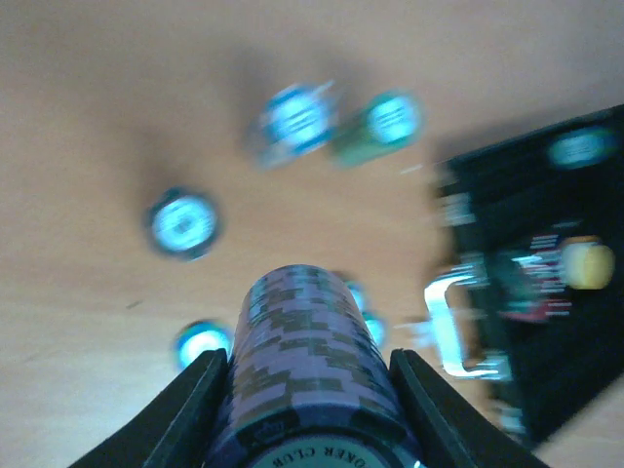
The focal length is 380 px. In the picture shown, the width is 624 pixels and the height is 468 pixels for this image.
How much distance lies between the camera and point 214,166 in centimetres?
27.2

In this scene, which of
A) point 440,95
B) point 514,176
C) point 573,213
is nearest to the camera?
point 440,95

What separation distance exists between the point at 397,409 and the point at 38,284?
0.788ft

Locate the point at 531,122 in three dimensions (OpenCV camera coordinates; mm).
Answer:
(240, -122, 406)

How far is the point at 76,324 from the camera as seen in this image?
0.781ft

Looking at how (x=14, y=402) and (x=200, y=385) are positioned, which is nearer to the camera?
(x=200, y=385)

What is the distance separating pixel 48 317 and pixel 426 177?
31.0 centimetres

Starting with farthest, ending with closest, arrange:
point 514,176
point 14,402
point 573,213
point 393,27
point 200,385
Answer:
point 573,213 > point 514,176 > point 393,27 > point 14,402 > point 200,385

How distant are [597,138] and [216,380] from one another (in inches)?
18.65

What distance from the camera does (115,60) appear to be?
0.246 meters

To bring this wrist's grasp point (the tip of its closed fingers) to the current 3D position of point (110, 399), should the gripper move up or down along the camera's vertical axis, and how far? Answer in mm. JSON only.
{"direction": "down", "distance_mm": 72}

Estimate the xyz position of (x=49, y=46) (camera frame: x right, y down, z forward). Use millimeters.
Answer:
(-159, -116, 231)

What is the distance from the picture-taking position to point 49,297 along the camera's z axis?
23.2 cm

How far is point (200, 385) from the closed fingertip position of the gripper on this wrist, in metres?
0.030

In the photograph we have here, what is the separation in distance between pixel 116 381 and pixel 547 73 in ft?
1.657

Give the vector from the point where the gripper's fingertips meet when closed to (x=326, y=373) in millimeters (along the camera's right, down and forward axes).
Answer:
(3, -9, -24)

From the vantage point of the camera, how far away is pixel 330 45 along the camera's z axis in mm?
309

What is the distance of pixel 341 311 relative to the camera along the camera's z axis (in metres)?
0.099

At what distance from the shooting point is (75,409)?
0.238 metres

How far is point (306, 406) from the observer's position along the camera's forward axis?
0.062 metres

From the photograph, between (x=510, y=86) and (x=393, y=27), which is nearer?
(x=393, y=27)

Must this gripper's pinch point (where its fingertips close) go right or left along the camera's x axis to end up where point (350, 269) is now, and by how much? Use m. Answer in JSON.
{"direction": "right", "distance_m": 0.034}

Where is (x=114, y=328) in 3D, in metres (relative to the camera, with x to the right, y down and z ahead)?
(-0.126, 0.060, 0.247)

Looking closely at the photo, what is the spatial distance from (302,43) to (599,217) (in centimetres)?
37.9

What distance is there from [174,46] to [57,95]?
8.1 cm

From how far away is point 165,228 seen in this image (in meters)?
0.195

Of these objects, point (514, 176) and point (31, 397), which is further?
point (514, 176)
